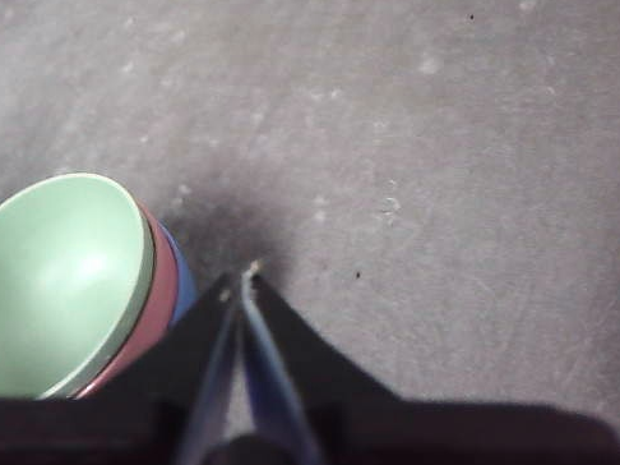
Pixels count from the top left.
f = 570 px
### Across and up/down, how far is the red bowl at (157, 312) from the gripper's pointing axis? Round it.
4 cm to the left, 11 cm down

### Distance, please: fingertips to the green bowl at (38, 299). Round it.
approx 30 cm

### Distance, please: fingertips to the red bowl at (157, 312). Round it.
approx 19 cm

